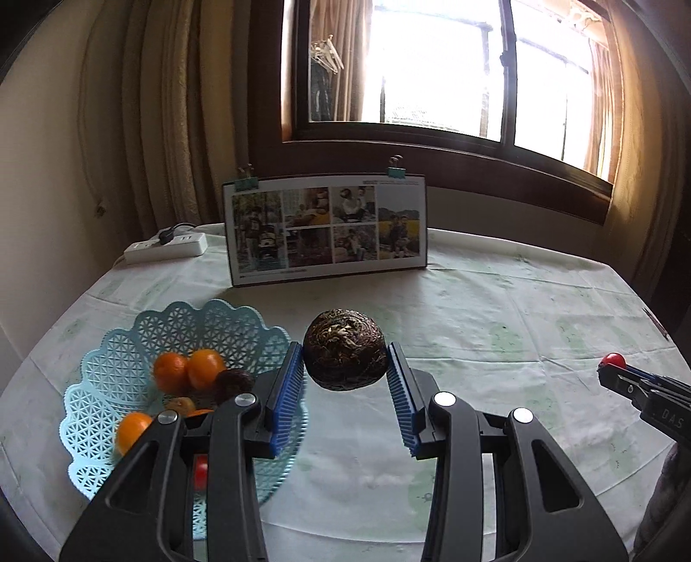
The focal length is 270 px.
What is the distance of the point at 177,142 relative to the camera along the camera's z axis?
537 mm

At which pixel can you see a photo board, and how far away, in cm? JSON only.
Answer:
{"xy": [326, 228], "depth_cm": 35.6}

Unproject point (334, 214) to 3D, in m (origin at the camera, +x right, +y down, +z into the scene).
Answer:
(-0.011, -0.094, 0.354)

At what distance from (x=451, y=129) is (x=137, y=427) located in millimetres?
1042

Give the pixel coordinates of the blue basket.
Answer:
(108, 415)

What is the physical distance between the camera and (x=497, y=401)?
7.81 inches

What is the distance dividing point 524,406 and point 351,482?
172 mm

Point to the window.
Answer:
(436, 69)

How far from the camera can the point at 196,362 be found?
0.190 metres

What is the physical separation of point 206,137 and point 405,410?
31.02 inches

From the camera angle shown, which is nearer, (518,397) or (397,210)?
(518,397)

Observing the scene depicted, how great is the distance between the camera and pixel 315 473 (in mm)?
153

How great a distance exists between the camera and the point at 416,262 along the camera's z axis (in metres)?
0.397

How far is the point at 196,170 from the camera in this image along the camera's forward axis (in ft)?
2.053

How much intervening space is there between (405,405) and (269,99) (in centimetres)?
82.6

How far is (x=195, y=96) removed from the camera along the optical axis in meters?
0.515

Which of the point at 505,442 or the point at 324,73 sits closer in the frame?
the point at 505,442

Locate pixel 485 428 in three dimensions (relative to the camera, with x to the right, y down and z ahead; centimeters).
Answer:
(4.4, 4.4, 6.4)

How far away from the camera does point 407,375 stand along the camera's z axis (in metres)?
0.092
